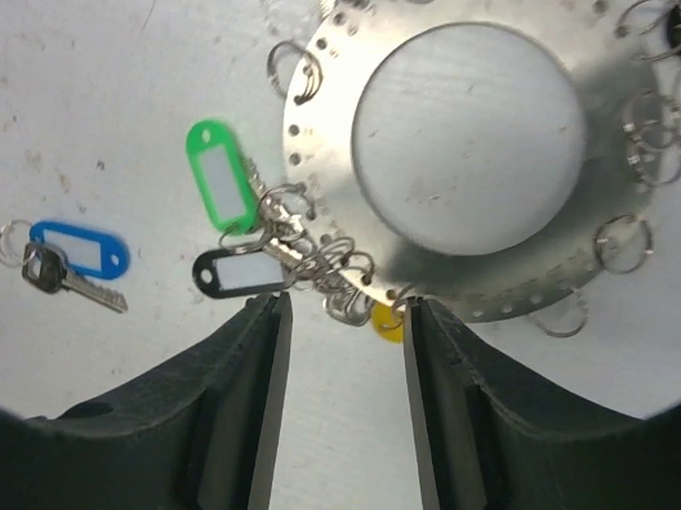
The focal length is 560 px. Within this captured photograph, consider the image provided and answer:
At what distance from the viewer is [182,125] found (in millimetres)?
232

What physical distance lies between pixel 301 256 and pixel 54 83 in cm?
13.0

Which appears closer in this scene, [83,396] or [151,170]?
[151,170]

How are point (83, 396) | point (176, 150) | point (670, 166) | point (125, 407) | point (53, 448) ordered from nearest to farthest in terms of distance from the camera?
point (53, 448) → point (125, 407) → point (670, 166) → point (176, 150) → point (83, 396)

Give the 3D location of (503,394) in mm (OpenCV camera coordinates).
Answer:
(23, 20, 80)

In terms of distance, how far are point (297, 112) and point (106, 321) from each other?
13.3 centimetres

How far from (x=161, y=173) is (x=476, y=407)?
0.20 metres

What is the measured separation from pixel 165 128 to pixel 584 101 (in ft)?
0.54

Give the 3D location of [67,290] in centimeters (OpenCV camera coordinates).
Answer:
(-12.5, 1.6, 26.0)

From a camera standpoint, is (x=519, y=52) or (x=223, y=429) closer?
(x=223, y=429)

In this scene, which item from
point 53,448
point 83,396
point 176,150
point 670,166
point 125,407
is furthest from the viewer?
point 83,396

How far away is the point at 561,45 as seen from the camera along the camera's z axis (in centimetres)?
19.6

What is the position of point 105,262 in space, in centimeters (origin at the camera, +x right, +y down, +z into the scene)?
(-10.5, 0.3, 25.2)

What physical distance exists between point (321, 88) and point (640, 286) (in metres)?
0.14

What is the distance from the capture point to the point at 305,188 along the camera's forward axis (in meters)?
0.23

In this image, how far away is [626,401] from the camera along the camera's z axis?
0.22 meters

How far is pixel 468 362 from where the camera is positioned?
94mm

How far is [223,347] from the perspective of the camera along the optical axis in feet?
0.34

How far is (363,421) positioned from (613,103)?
164mm

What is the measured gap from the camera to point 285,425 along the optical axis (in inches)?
10.08

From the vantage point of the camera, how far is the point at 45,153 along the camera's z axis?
24.8cm

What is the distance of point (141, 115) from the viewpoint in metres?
0.23

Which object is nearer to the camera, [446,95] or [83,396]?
[446,95]
